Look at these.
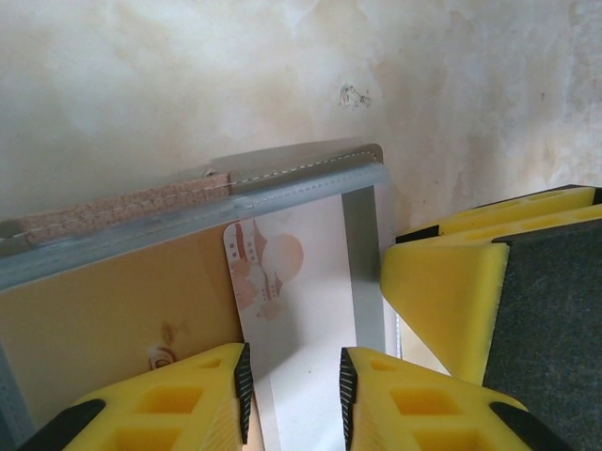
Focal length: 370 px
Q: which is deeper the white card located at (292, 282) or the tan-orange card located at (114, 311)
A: The white card
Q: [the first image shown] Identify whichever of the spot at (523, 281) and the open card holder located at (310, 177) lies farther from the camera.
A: The open card holder located at (310, 177)
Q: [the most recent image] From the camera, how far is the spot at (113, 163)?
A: 7.8 cm
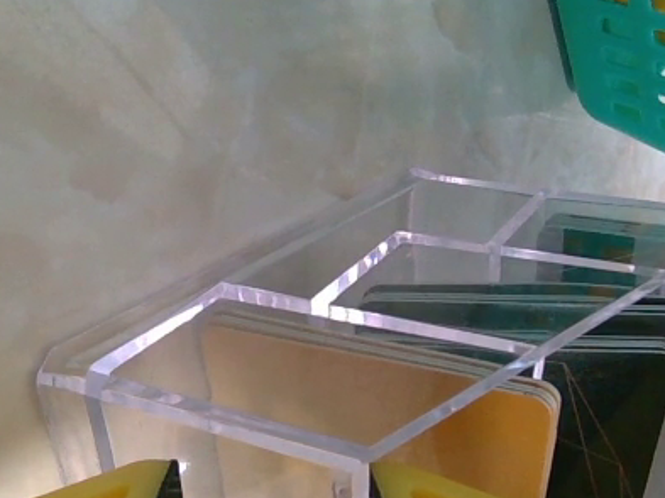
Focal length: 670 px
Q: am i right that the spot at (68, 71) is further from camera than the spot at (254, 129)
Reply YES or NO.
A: NO
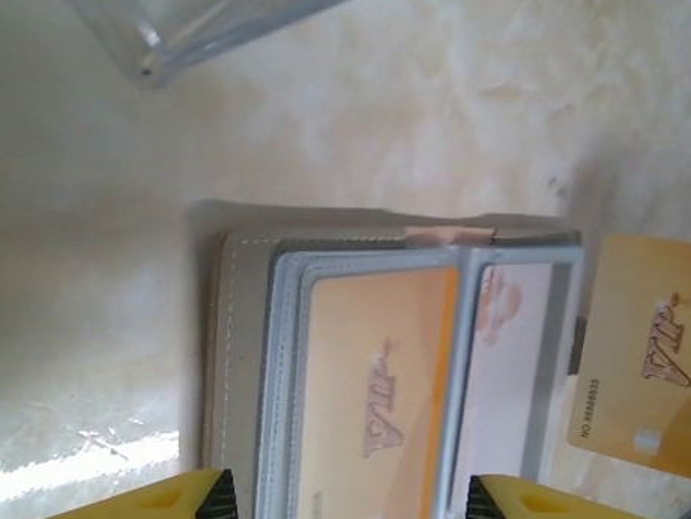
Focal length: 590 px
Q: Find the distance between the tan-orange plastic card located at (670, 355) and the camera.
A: 20.9 cm
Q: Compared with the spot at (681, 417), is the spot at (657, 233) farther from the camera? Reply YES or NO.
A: YES
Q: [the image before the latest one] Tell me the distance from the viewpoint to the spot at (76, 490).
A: 7.7 cm
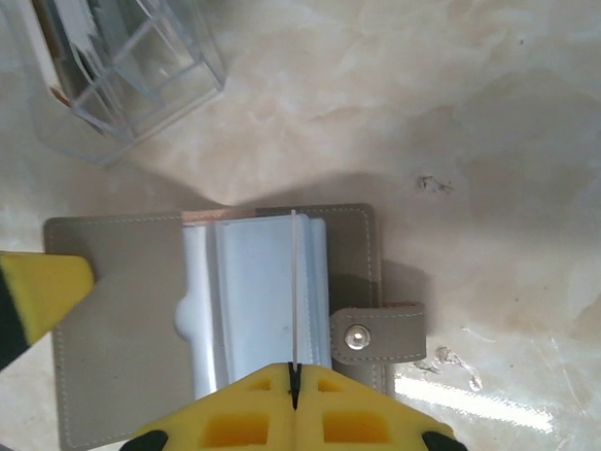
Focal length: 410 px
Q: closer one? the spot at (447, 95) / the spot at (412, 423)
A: The spot at (412, 423)
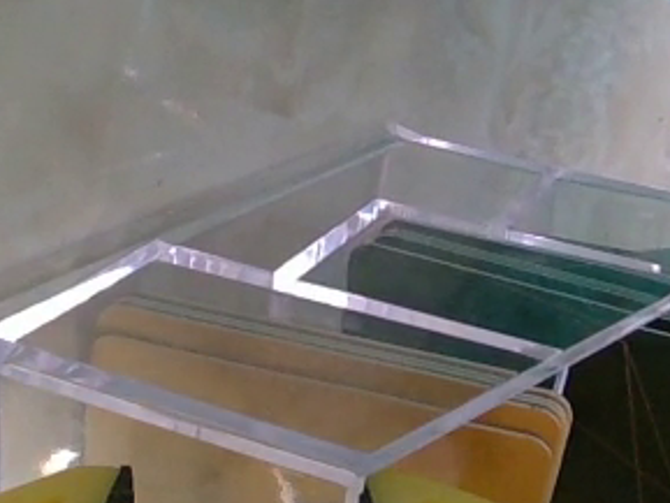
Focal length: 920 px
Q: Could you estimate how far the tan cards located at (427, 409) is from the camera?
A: 10.0 cm
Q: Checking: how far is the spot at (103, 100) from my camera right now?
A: 10.5 cm
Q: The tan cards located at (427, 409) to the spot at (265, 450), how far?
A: 2.0 cm
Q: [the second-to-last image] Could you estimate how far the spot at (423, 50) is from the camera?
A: 16.2 cm
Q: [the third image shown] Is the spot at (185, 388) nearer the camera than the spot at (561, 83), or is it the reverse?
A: The spot at (185, 388)
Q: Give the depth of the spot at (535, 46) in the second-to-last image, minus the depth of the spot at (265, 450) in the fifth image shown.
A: 5.8 cm
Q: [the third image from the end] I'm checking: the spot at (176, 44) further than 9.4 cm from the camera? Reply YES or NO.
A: YES
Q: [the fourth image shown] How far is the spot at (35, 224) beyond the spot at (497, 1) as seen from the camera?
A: 11.0 cm
